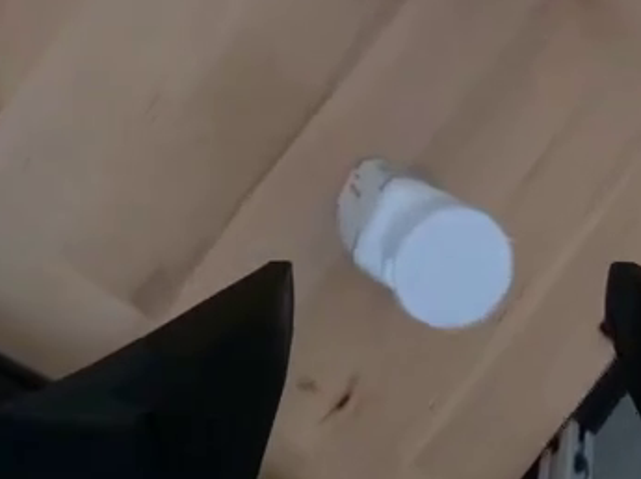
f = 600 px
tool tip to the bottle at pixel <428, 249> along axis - 0.069 m
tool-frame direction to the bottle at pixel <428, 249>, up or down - down
